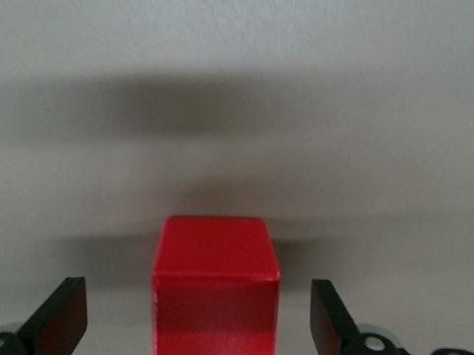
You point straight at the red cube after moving 0.7 cm right and 1.8 cm up.
